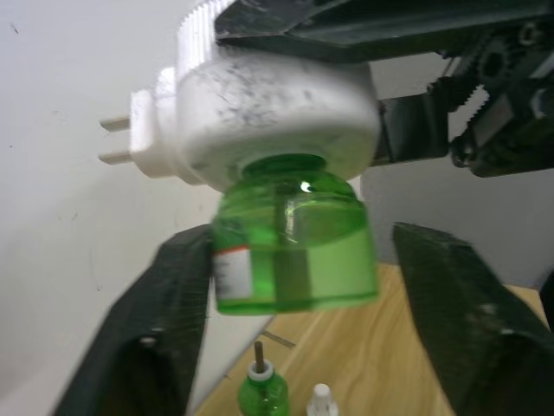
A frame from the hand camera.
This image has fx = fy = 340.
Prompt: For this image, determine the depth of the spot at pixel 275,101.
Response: 0.068 m

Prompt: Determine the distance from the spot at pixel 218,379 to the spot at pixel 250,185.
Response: 0.316 m

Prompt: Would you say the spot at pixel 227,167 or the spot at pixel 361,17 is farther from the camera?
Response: The spot at pixel 227,167

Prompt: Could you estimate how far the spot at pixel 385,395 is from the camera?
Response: 0.307 m

